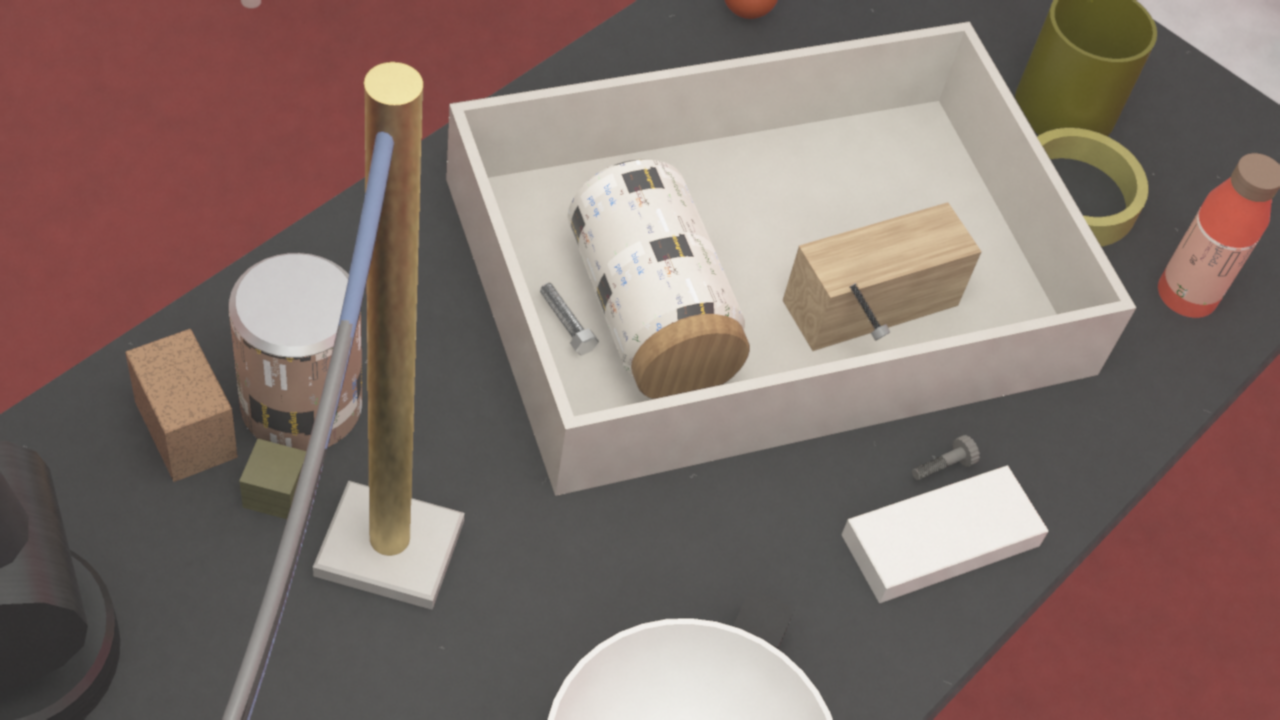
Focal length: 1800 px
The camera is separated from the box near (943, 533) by 109.2 cm.
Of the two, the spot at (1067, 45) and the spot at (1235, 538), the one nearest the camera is the spot at (1067, 45).
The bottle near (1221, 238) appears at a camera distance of 117.6 cm.
